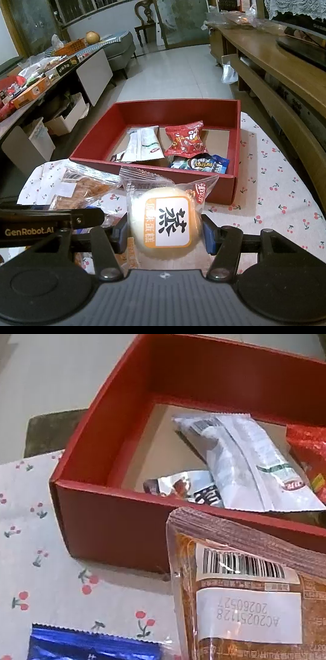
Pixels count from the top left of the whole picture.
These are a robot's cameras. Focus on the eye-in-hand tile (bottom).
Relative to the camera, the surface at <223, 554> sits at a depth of 15.0 cm.
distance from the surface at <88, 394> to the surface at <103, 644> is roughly 73.2 cm
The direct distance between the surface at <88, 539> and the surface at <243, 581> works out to 15.3 cm.
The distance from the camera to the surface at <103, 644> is 24.5 cm.
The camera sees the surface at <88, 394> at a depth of 90.5 cm.
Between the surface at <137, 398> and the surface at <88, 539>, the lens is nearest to the surface at <88, 539>.
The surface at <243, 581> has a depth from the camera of 14.1 cm.
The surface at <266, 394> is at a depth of 37.8 cm.
